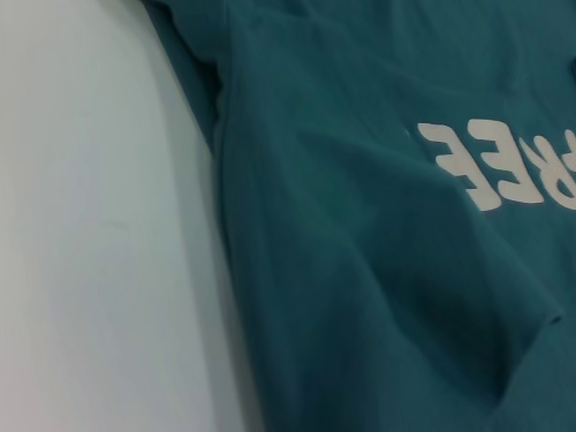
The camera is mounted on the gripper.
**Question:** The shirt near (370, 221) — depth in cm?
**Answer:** 27.9 cm

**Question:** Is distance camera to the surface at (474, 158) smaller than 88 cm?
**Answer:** yes

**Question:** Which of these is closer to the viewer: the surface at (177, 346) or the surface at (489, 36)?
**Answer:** the surface at (177, 346)

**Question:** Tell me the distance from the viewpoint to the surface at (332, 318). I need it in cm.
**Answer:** 23.4 cm

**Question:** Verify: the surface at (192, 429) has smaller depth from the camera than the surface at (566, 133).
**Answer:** yes

